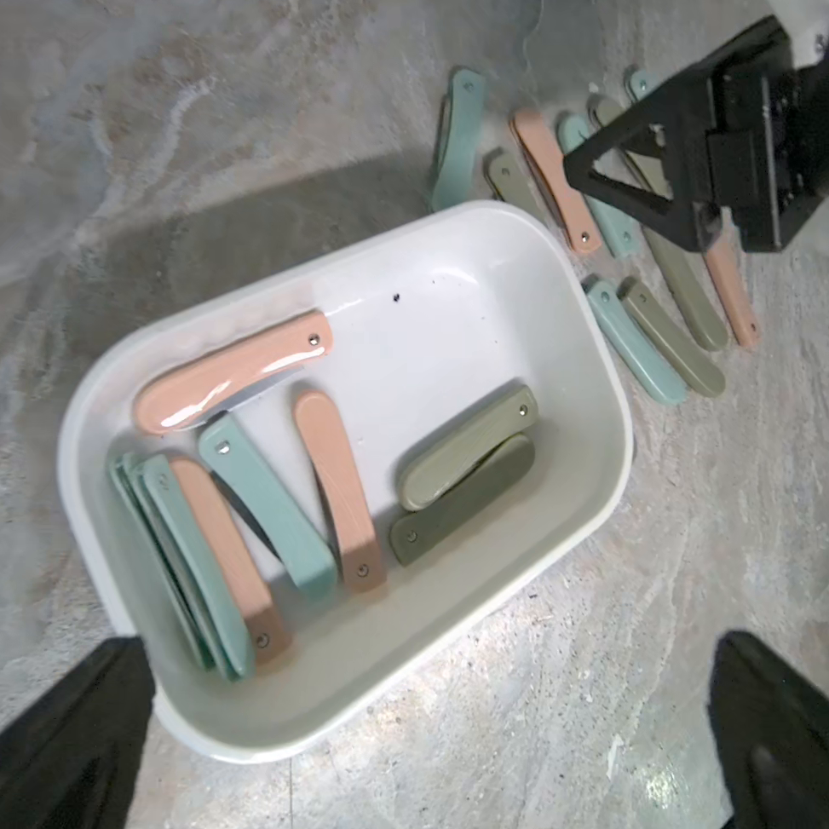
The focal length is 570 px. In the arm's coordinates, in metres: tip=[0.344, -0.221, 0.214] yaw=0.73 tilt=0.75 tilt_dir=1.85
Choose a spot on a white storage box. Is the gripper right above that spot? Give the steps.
White storage box: at (488, 319)
Spot straight below the gripper: (268, 527)
Offset right in the picture ≈ 0.125 m
Offset up in the picture ≈ 0.107 m
Picture right, in the arm's axes = (cos(yaw), sin(yaw)) = (cos(0.73), sin(0.73)) = (0.745, 0.667)
Picture up, in the arm's axes = (-sin(yaw), cos(yaw)) = (-0.667, 0.745)
Move = offset right × picture right + offset up × picture up = 0.125 × (0.745, 0.667) + 0.107 × (-0.667, 0.745) = (0.022, 0.163) m
Target = tip + move = (0.344, -0.221) + (0.022, 0.163) = (0.366, -0.058) m
Length of the move = √(0.022² + 0.163²) = 0.164 m
Lined up (within 0.02 m)? 0.164 ≥ 0.02, so no
